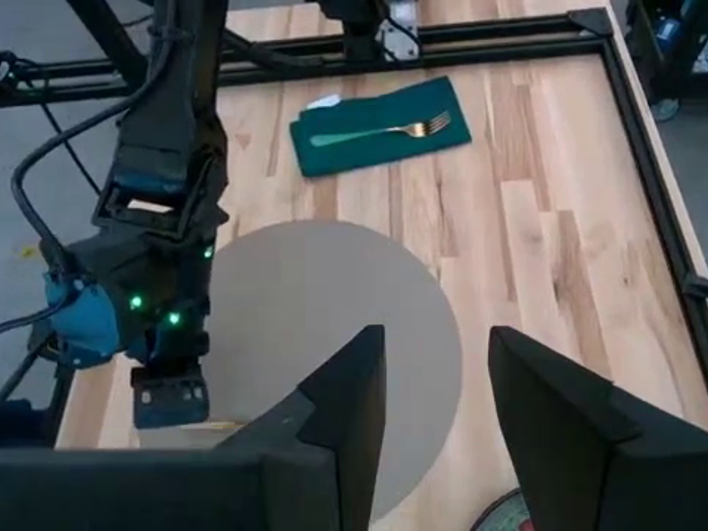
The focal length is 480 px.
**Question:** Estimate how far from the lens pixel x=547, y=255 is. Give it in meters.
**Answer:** 0.573

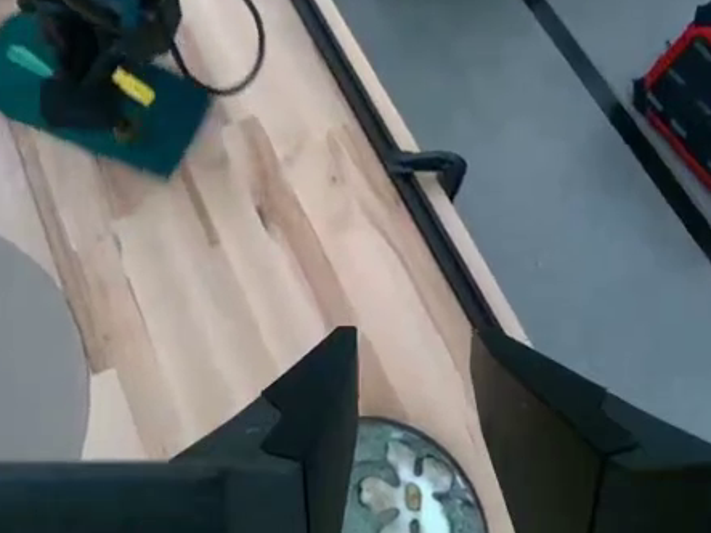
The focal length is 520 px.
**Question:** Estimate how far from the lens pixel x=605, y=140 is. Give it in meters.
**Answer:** 1.528

